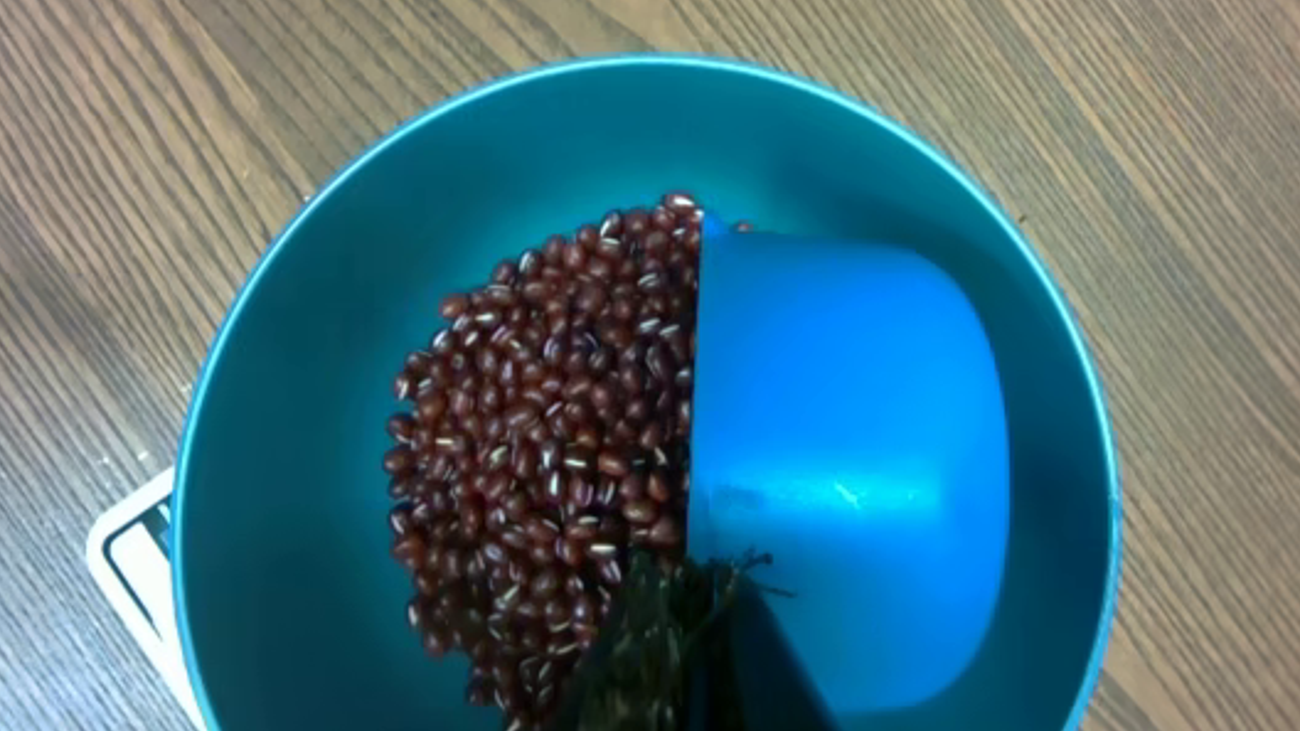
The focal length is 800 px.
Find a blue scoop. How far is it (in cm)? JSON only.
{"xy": [848, 404], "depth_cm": 10.9}
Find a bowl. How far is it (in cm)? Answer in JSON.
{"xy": [562, 146], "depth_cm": 16.6}
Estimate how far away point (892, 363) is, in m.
0.114
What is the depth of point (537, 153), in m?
0.167
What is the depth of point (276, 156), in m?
0.236
